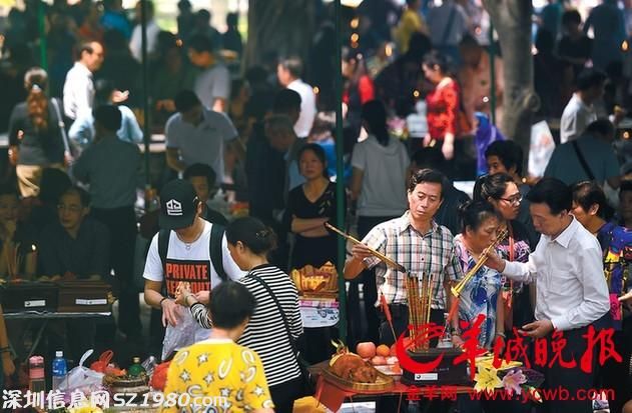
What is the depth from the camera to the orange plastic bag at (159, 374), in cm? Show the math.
Edges: (162, 362), (156, 390)
Real size across the view: about 16.1 cm
Apparent size = sqrt((162 - 156)^2 + (390 - 362)^2) = 29 px
Focal length: about 2940 px
Distance = focal length * real size / apparent size = 2940 * 16.1 / 29 = 1632.2 cm
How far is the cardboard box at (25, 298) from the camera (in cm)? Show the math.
Edges: (0, 297), (58, 296)
Real size across the view: about 37.9 cm
Apparent size = sqrt((58 - 0)^2 + (297 - 296)^2) = 58 px
Distance = focal length * real size / apparent size = 2940 * 37.9 / 58 = 1921.1 cm
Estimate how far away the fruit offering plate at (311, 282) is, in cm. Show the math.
Edges: (290, 274), (337, 274)
Real size across the view: about 31.4 cm
Apparent size = 337 - 290 = 47 px
Distance = focal length * real size / apparent size = 2940 * 31.4 / 47 = 1964.2 cm
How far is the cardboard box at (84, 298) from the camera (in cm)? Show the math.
Edges: (57, 296), (112, 296)
Real size across the view: about 35.7 cm
Apparent size = 112 - 57 = 55 px
Distance = focal length * real size / apparent size = 2940 * 35.7 / 55 = 1908.3 cm
